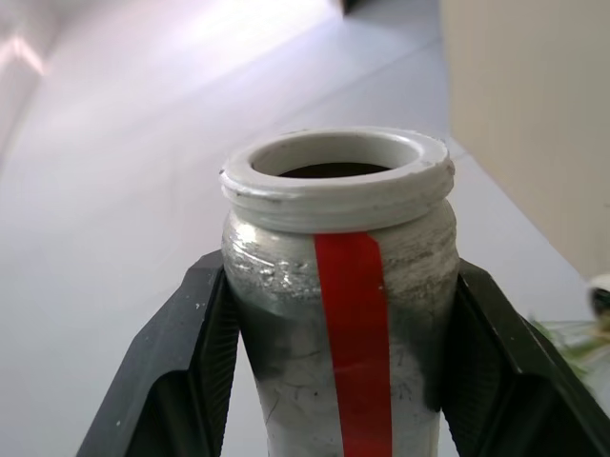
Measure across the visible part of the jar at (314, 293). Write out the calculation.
Physical size: about 4.0 cm
Endpoints: (236, 296), (454, 290)
Size in the image = sqrt((454 - 236)^2 + (296 - 290)^2) = 218 px
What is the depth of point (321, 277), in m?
0.060
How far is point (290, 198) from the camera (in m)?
0.058
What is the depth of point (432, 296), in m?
0.064
